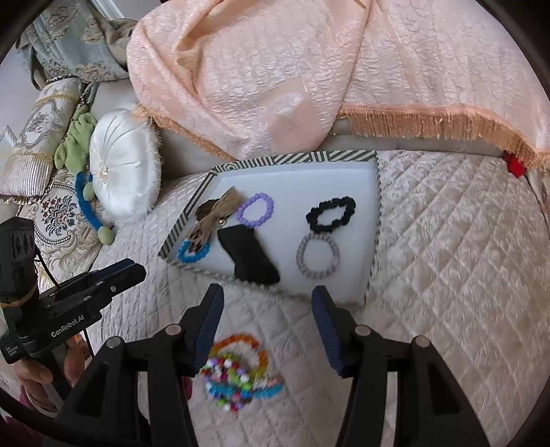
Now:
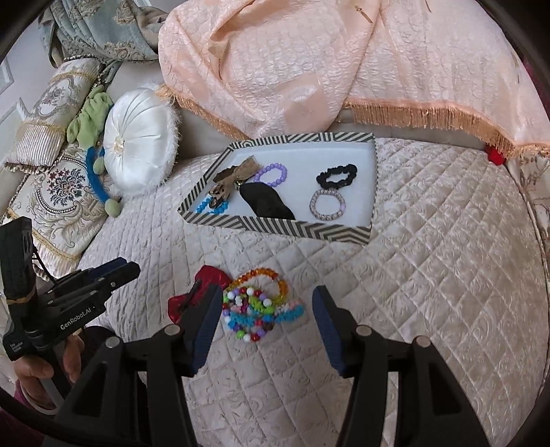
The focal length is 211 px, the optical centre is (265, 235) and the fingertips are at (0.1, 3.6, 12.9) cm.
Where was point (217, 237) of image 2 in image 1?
[199, 288]
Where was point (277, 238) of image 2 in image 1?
[259, 296]
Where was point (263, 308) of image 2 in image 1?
[240, 382]
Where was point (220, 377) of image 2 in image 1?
[206, 436]
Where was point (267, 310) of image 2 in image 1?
[244, 386]
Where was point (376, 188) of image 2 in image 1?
[378, 230]
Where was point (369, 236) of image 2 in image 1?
[364, 303]
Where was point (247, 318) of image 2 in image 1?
[227, 388]
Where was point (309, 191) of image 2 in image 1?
[297, 235]
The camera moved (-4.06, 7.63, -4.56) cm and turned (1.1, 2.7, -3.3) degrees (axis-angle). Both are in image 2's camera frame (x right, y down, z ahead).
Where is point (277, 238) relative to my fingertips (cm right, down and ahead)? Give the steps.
In image 1: (259, 296)
Lens distortion: small
Corrected for the turn = (259, 296) rotated by (-1.1, -2.7, 3.3) degrees = (245, 300)
Parallax in y = 300 - 238 = 62 px
Pixels from centre = 300 - 235 = 65 px
Depth = (focal length · move down - pixels from centre · move ahead) / parallax = (211 · 7.63 - 65 · (-4.56)) / 62 = (1609.93 - (-296.4)) / 62 = 1906.33 / 62 = 30.7 cm
Right of the camera = (x - centre x) · depth / focal length = (277 - 265) · 30.7 / 211 = 1.7 cm
Down from the camera = (y - centre y) · depth / focal length = (238 - 235) · 30.7 / 211 = 0.4 cm
From the fingertips = (right, down, depth) - fingertips = (1.7, 0.4, 30.7) - (0.1, 3.6, 12.9) = (1.6, -3.2, 17.8) cm
If I closed now, would that point be between the fingertips? no
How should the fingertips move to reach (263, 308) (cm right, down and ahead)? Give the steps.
In image 1: (240, 382)
Lens distortion: too large to triangulate
Estimated depth ≈ 22.3 cm
Right of the camera ≈ -0.3 cm
Down from the camera ≈ 8.0 cm
From the fingertips = (right, down, depth) - fingertips = (-0.3, 8.0, 22.3) - (0.1, 3.6, 12.9) = (-0.4, 4.4, 9.4) cm
If I closed now, would that point be between the fingertips? no
